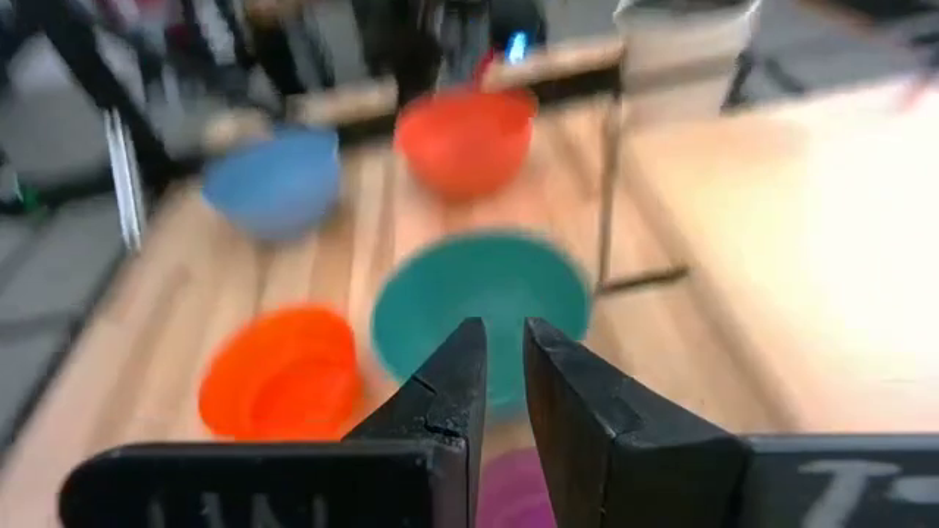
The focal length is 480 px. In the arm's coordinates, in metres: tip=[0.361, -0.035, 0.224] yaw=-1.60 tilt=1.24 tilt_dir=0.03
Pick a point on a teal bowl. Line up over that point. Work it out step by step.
Teal bowl: pixel (477, 299)
Where the gripper would land: below the picture
Error right in the picture: about -0.033 m
Error up in the picture: about 0.206 m
Picture right, in the arm's axes = (cos(yaw), sin(yaw)) = (cos(-1.60), sin(-1.60)) = (-0.029, -1.000)
Picture up, in the arm's axes = (-sin(yaw), cos(yaw)) = (1.000, -0.029)
Move = error right * picture right + error up * picture up = -0.033 * (-0.029, -1.000) + 0.206 * (1.000, -0.029) = (0.207, 0.027) m
New position = tip + move = (0.361, -0.035) + (0.207, 0.027) = (0.568, -0.008) m
Distance to move = sqrt(0.207^2 + 0.027^2) = 0.209 m
Lined up already (within 0.02 m)? 0.209 >= 0.02, so no
